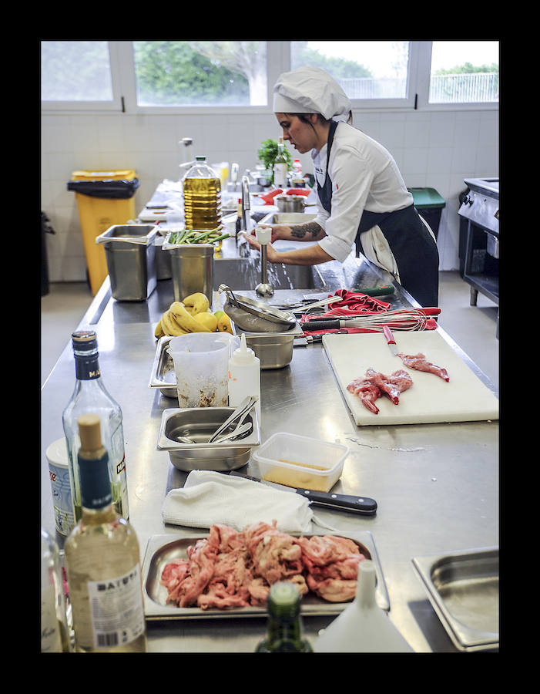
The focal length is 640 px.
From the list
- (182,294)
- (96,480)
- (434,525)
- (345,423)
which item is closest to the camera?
(96,480)

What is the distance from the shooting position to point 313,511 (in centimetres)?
114

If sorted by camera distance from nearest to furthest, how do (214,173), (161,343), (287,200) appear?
(161,343) → (214,173) → (287,200)

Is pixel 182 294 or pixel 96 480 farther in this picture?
pixel 182 294

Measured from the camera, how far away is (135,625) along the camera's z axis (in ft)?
2.55

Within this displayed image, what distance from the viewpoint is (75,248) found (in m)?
6.19

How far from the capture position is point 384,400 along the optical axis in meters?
1.57

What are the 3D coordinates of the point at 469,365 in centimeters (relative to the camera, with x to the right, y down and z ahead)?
(56, 5, 181)

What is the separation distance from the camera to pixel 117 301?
97.5 inches

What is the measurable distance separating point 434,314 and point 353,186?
31.6 inches

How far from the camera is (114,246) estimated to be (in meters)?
2.33

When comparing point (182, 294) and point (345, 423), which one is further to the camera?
point (182, 294)

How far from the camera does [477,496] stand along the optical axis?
1201mm

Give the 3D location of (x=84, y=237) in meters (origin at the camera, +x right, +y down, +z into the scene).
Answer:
(-1.66, -0.98, 5.74)

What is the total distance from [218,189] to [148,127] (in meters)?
3.48

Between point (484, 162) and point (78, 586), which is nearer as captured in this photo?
point (78, 586)

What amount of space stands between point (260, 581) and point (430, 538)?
1.05 ft

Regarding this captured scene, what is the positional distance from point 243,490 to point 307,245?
255 centimetres

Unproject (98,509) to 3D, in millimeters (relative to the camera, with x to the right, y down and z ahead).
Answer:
(-194, 183, 726)

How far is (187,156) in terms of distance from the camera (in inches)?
209

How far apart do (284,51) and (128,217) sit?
6.76ft

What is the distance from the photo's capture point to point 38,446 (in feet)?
2.67

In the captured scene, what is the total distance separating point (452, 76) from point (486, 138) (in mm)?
669
